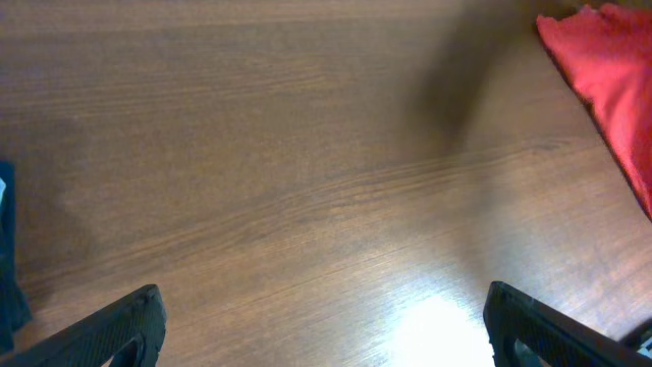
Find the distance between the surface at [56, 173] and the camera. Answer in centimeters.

31.9 cm.

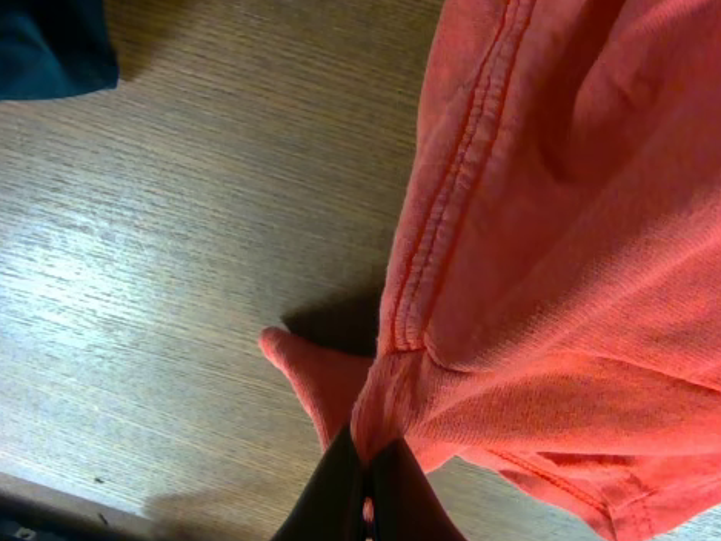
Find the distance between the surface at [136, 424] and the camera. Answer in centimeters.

23.7 cm.

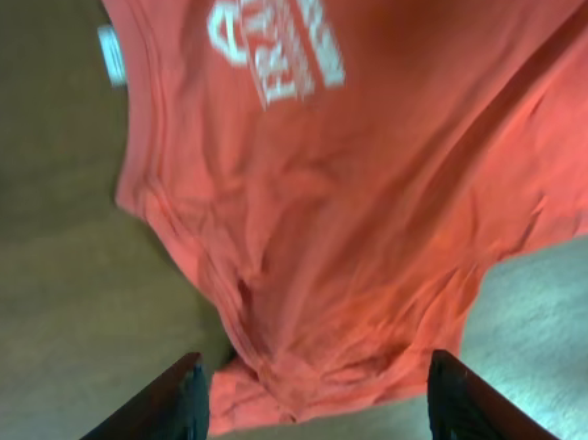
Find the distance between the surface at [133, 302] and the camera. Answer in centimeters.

28.5 cm.

